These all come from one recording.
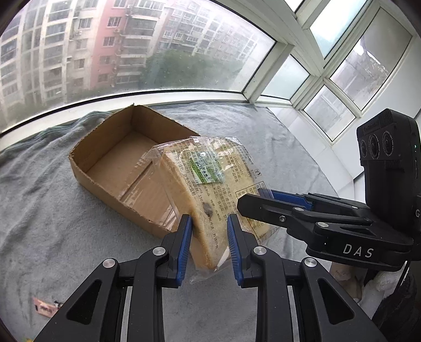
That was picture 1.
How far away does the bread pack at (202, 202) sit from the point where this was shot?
The camera is 13.1 cm from the bread pack at (202, 202).
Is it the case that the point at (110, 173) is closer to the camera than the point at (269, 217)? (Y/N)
N
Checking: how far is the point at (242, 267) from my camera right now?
Estimated at 6.9 cm.
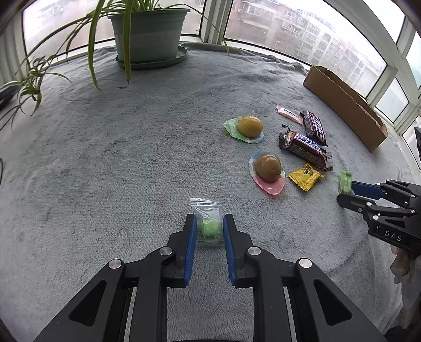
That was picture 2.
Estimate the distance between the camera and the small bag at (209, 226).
Around 11.6 cm.
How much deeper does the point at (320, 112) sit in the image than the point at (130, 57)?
The point at (320, 112) sits 5.6 cm further back.
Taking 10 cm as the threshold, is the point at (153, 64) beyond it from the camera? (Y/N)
Y
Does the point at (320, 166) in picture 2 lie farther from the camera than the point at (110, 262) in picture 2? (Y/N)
Y
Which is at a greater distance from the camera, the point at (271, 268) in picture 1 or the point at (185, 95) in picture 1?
The point at (185, 95) in picture 1, by depth.
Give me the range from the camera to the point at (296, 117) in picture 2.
Somewhere near 22.8 cm.
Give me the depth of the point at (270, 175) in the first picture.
About 41.5 cm.
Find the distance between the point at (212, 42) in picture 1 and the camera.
It's about 35.3 cm away.
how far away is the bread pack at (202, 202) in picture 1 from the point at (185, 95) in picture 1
I get 40.0 cm.
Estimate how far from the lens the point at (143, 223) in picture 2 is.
The camera is 11.5 cm from the point at (143, 223) in picture 2.
